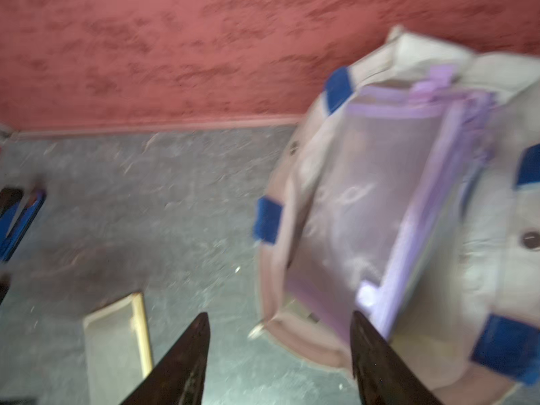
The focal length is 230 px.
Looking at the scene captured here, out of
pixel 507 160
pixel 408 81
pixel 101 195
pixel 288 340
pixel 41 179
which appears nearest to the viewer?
pixel 288 340

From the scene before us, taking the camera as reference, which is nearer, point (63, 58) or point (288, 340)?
point (288, 340)

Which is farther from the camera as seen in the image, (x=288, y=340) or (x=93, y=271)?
(x=93, y=271)

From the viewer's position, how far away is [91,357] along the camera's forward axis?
0.424m

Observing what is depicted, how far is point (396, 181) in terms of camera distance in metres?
0.209

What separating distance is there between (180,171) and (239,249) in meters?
0.211

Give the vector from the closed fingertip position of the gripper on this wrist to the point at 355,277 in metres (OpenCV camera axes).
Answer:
(0.082, 0.019, 0.127)

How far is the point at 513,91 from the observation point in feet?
0.709

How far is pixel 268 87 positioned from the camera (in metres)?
0.422

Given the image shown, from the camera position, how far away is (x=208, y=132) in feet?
1.677

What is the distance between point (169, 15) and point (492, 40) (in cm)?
45.5

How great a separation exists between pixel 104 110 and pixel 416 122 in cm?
61.9

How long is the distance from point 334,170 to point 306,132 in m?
0.061

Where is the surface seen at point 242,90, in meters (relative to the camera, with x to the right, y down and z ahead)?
(-0.052, -0.201, 0.434)

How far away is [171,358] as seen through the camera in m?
0.071

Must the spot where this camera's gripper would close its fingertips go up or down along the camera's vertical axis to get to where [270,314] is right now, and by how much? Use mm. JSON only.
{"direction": "down", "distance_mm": 40}

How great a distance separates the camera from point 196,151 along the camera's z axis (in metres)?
0.503

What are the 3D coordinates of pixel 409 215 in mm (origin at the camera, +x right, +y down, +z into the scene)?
(119, 10, 192)

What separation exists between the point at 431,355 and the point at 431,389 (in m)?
0.027

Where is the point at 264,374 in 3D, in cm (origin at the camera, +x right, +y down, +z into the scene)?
(-0.9, 26.0, 37.2)

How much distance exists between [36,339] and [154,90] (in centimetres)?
50.4

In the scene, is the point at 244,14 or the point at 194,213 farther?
the point at 194,213

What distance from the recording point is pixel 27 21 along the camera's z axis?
1.087 ft

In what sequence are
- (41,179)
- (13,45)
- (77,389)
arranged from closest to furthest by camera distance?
(13,45), (77,389), (41,179)

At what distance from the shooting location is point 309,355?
17.5cm

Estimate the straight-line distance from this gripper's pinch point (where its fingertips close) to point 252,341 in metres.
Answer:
0.339

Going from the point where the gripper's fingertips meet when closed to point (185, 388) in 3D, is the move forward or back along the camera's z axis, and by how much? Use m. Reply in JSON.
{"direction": "back", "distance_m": 0.020}
